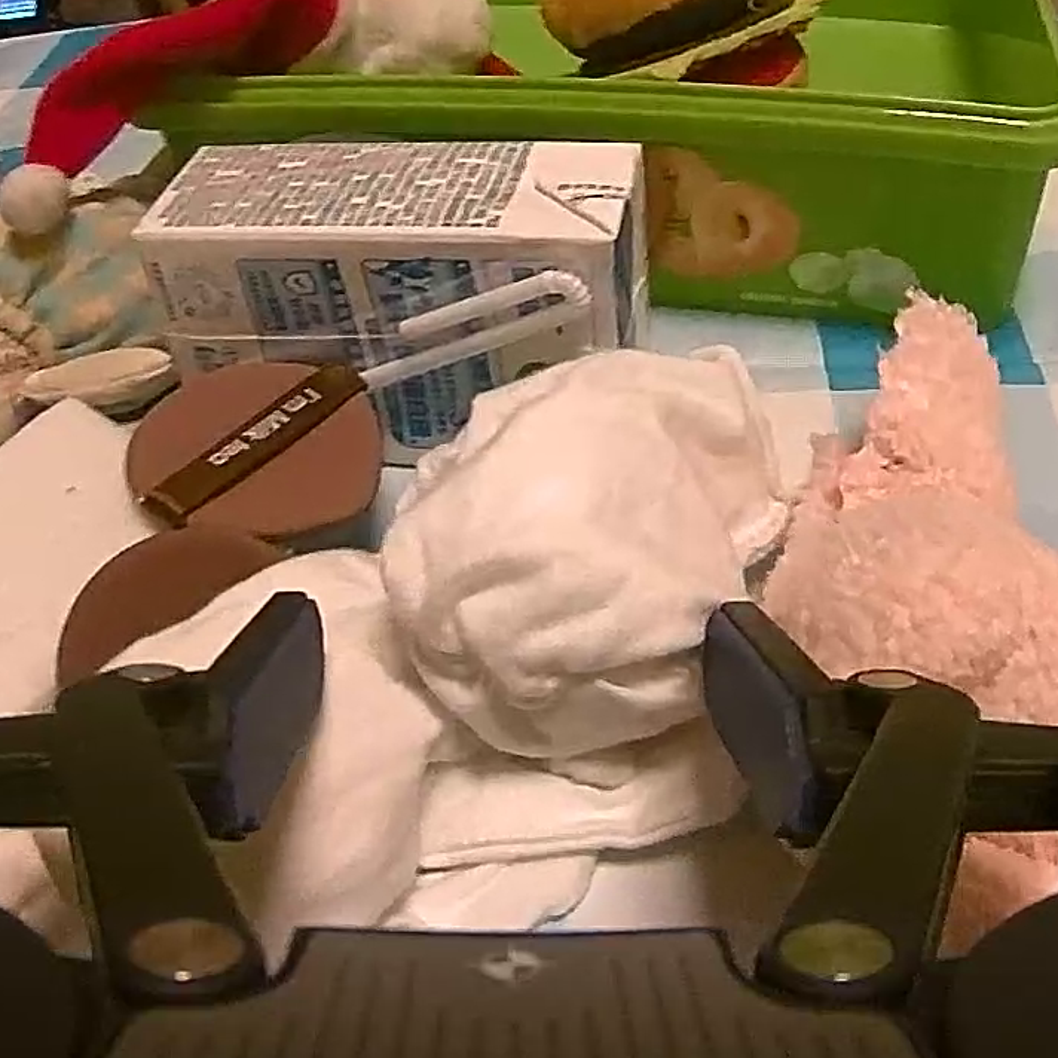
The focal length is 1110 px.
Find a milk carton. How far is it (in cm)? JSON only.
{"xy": [397, 256], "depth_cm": 21.5}
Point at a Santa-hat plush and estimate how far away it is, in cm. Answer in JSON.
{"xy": [263, 33], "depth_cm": 27.0}
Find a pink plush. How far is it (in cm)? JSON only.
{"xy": [962, 553], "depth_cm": 14.5}
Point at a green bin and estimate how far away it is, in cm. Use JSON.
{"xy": [917, 182], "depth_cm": 23.8}
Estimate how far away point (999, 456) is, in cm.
18.2
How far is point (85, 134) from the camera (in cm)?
25.8
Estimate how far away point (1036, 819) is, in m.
0.08
